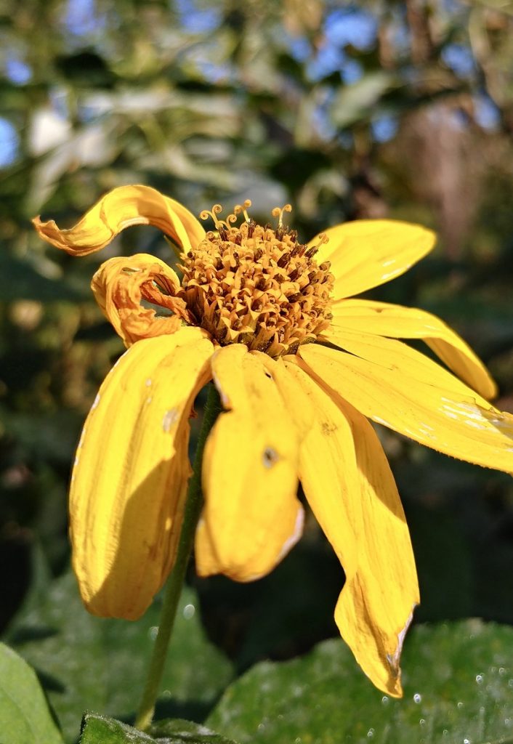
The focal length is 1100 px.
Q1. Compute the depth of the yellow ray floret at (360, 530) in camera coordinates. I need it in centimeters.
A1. Approx. 13.0 centimeters

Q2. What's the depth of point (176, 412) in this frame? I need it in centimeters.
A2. Approx. 12.5 centimeters

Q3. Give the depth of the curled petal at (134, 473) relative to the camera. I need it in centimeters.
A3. Approx. 12.2 centimeters

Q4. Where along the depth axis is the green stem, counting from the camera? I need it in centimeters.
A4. Approx. 13.0 centimeters

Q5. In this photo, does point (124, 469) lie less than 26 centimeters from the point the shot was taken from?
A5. Yep

